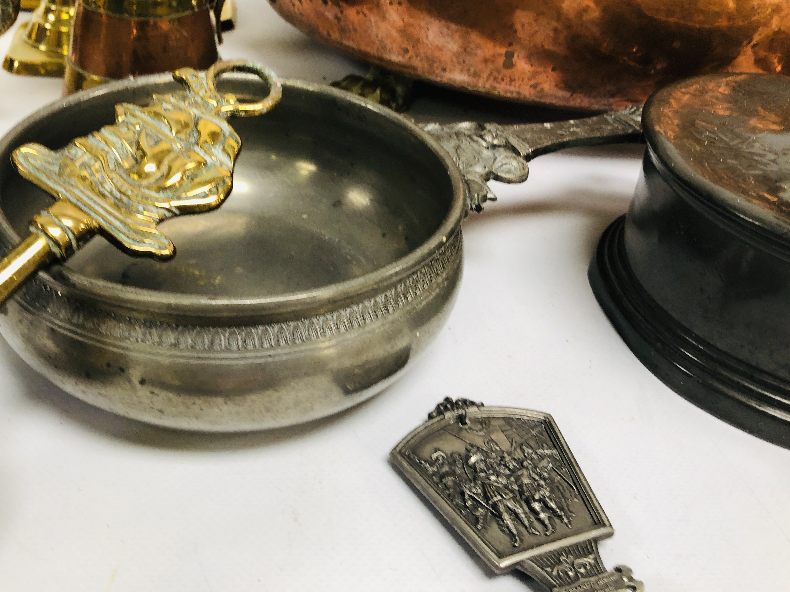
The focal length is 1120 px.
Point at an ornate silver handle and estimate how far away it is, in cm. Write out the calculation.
Pixel: (525, 145)
Edges: (453, 159), (640, 121)
Size in pixels = √((640 − 453)² + (159 − 121)²) = 191 px
Real size ≈ 7.2 cm
Distance from the camera = focal length × real size / size in pixels = 1120 × 7.2 / 191 = 42.2 cm
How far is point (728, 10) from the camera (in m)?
0.444
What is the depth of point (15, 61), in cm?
53.9
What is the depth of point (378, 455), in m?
0.355
